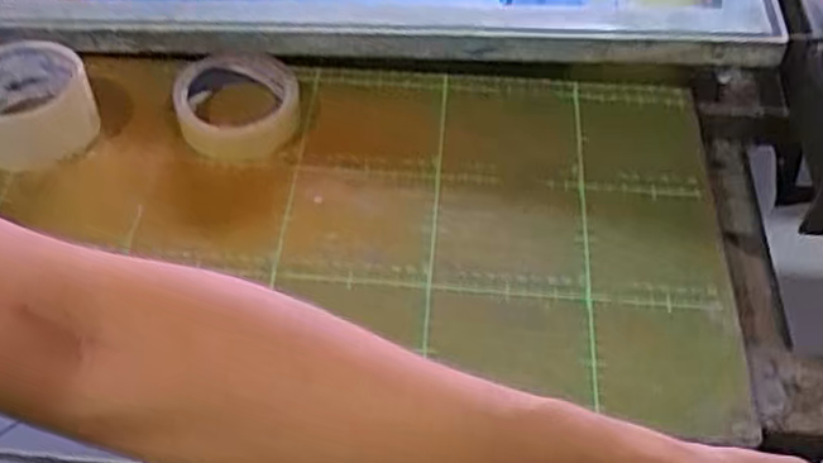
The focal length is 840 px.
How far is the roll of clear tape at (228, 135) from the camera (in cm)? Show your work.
Edges: (173, 110), (300, 110)
True size ≈ 9.3 cm
Size in pixels = 300 − 173 = 127 px
Distance from the camera = focal length × true size / size in pixels = 840 × 9.3 / 127 = 61.5 cm
